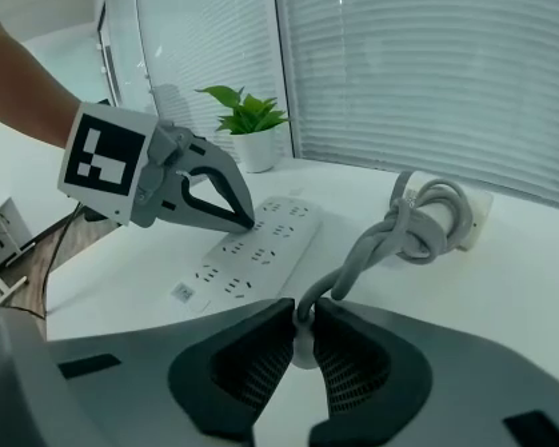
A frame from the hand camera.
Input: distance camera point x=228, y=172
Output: approximately 21.2 centimetres
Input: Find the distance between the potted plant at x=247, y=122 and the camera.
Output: approximately 41.0 centimetres
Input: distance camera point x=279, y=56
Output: approximately 40.7 centimetres
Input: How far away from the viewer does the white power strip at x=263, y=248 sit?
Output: approximately 22.3 centimetres
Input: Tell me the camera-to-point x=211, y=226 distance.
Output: approximately 22.1 centimetres
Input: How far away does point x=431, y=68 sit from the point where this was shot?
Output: approximately 24.4 centimetres
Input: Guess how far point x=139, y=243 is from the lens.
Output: approximately 32.7 centimetres
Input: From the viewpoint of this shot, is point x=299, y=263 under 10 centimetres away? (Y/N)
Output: N
